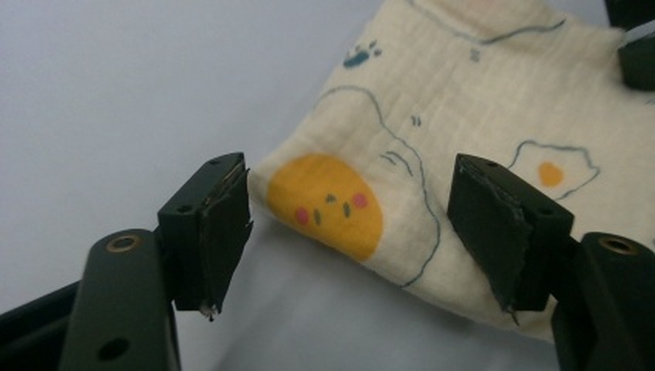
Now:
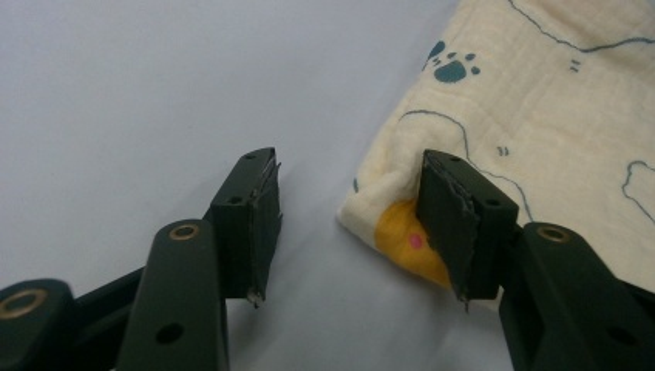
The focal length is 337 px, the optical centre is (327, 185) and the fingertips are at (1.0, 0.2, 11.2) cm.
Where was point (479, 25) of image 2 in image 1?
[383, 17]
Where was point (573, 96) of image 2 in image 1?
[476, 83]
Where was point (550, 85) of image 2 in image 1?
[454, 75]
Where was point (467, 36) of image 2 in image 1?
[374, 27]
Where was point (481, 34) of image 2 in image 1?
[385, 24]
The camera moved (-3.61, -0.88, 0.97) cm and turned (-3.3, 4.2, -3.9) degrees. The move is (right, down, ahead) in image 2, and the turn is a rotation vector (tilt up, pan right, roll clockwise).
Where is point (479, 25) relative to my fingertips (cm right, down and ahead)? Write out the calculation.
In image 1: (383, 17)
Lens distortion: small
Without the rotation = (383, 17) rotated by (3.3, -4.2, 3.9) degrees = (371, -2)
Shift in x = 371 - 479 = -108 px
Pixels from centre = 371 - 327 = 44 px
Depth = (focal length * move right - pixels from centre * move ahead) / shift = (337 * (-3.61) - 44 * 0.97) / (-108) = (-1216.57 - 42.68) / (-108) = -1259.25 / (-108) = 11.7 cm
Right of the camera = (x - centre x) * depth / focal length = (479 - 327) * 11.7 / 337 = 5.3 cm
Down from the camera = (y - centre y) * depth / focal length = (25 - 185) * 11.7 / 337 = -5.6 cm
From the fingertips = (right, down, depth) - fingertips = (5.3, -5.6, 11.7) - (1.0, 0.2, 11.2) = (4.3, -5.8, 0.5) cm
Would the fingertips close on that exact spot? no
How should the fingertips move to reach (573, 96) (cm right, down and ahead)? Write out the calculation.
In image 1: (476, 83)
Lens distortion: small
Without the rotation = (476, 83) rotated by (3.3, -4.2, 3.9) degrees = (457, 74)
Shift in x = 457 - 573 = -116 px
Pixels from centre = 457 - 327 = 130 px
Depth = (focal length * move right - pixels from centre * move ahead) / shift = (337 * (-3.61) - 130 * 0.97) / (-116) = (-1216.57 - 126.1) / (-116) = -1342.67 / (-116) = 11.6 cm
Right of the camera = (x - centre x) * depth / focal length = (573 - 327) * 11.6 / 337 = 8.5 cm
Down from the camera = (y - centre y) * depth / focal length = (96 - 185) * 11.6 / 337 = -3.1 cm
From the fingertips = (right, down, depth) - fingertips = (8.5, -3.1, 11.6) - (1.0, 0.2, 11.2) = (7.5, -3.3, 0.4) cm
Would the fingertips close on that exact spot? no
